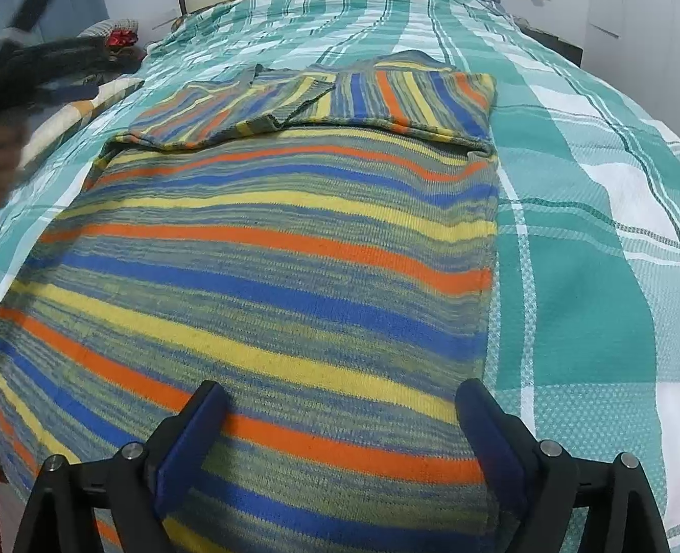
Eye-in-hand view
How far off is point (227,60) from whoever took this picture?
0.508 m
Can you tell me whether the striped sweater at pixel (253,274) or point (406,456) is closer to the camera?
point (406,456)
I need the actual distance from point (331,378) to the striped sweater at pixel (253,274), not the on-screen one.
0.059 m
